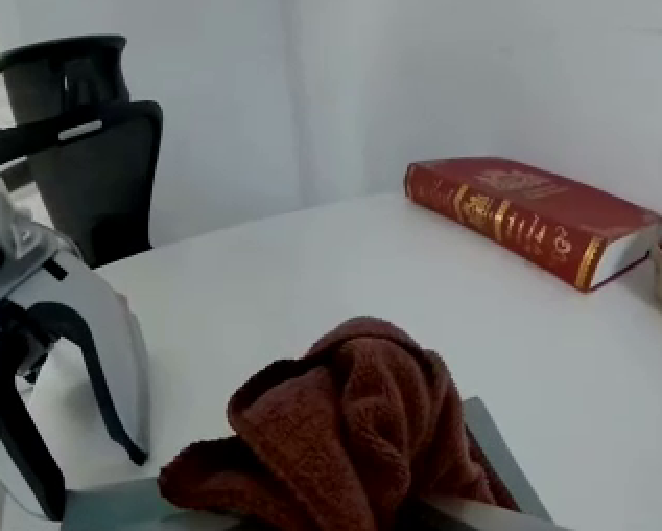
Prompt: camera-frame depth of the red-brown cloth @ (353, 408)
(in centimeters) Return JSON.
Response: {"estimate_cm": 8.6}

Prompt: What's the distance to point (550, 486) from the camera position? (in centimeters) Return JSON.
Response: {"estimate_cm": 10.0}

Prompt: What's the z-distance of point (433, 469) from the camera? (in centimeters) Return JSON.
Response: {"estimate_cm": 8.6}

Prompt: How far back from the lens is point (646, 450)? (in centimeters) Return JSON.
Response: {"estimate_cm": 10.1}

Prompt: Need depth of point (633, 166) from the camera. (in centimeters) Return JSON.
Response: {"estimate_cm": 28.2}

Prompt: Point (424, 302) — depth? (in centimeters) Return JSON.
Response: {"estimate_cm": 23.2}

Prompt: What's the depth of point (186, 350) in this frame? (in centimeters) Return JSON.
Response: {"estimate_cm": 20.9}

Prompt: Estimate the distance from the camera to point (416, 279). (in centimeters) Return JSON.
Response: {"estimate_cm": 26.2}

